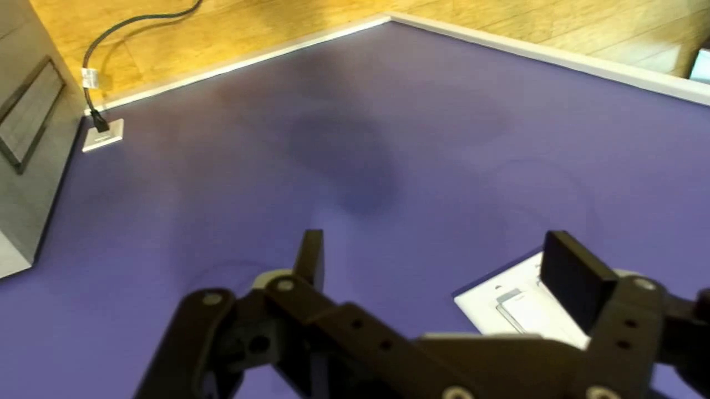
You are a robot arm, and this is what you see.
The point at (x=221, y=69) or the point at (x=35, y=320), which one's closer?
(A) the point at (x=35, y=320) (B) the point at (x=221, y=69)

(A) the point at (x=35, y=320)

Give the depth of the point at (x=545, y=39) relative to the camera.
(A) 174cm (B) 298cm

(A) 174cm

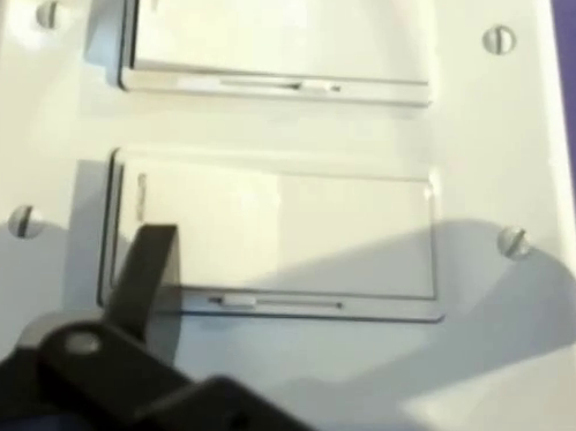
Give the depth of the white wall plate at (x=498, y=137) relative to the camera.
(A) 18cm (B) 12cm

(A) 18cm

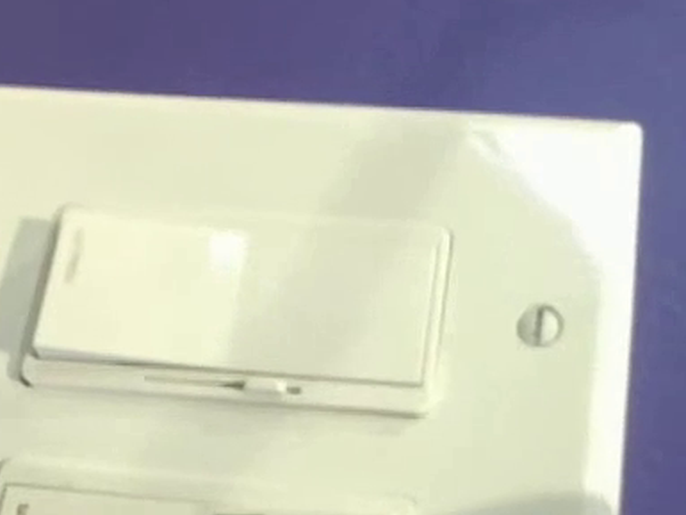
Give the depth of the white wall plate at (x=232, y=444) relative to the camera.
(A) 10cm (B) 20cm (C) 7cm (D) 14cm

(B) 20cm

